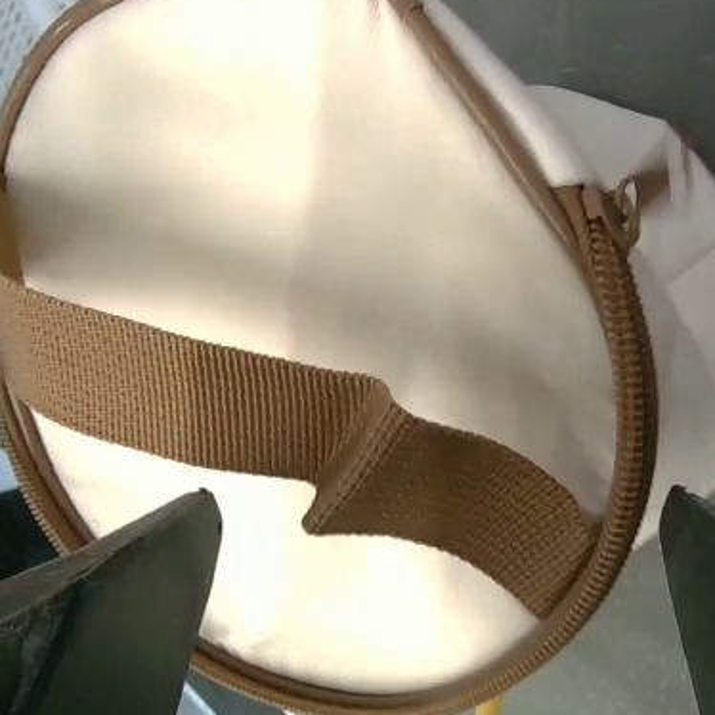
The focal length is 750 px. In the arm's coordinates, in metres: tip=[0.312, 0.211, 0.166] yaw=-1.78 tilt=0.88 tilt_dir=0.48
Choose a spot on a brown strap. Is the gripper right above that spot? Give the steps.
Brown strap: at (125, 381)
Going straight down, the gripper lands at: (439, 507)
Error right in the picture: about -0.039 m
Error up in the picture: about 0.028 m
Picture right, in the arm's axes = (cos(yaw), sin(yaw)) = (cos(-1.78), sin(-1.78)) = (-0.208, -0.978)
Picture up, in the arm's axes = (-sin(yaw), cos(yaw)) = (0.978, -0.208)
Move = error right * picture right + error up * picture up = -0.039 * (-0.208, -0.978) + 0.028 * (0.978, -0.208) = (0.035, 0.032) m
New position = tip + move = (0.312, 0.211) + (0.035, 0.032) = (0.347, 0.243) m
Length of the move = sqrt(0.035^2 + 0.032^2) = 0.047 m
Lined up (within 0.02 m)? 0.047 >= 0.02, so no
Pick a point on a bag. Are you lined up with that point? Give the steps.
Bag: at (333, 276)
Going straight down, the gripper lands at: (439, 507)
Error right in the picture: about -0.021 m
Error up in the picture: about 0.045 m
Picture right, in the arm's axes = (cos(yaw), sin(yaw)) = (cos(-1.78), sin(-1.78)) = (-0.208, -0.978)
Picture up, in the arm's axes = (-sin(yaw), cos(yaw)) = (0.978, -0.208)
Move = error right * picture right + error up * picture up = -0.021 * (-0.208, -0.978) + 0.045 * (0.978, -0.208) = (0.048, 0.011) m
New position = tip + move = (0.312, 0.211) + (0.048, 0.011) = (0.360, 0.222) m
Length of the move = sqrt(0.048^2 + 0.011^2) = 0.049 m
Lined up (within 0.02 m)? 0.049 >= 0.02, so no
